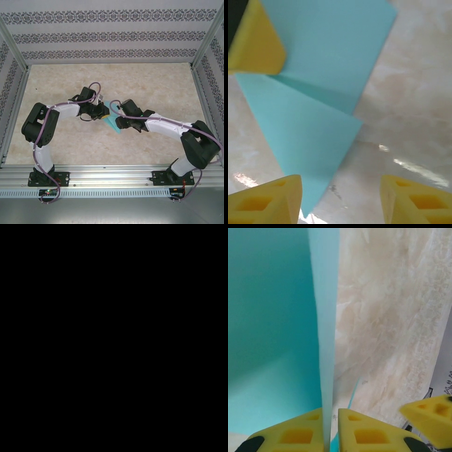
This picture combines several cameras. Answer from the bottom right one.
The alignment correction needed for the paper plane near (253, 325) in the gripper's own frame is 4.1 centimetres left and 3.9 centimetres up.
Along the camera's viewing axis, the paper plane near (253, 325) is 9.7 centimetres out.
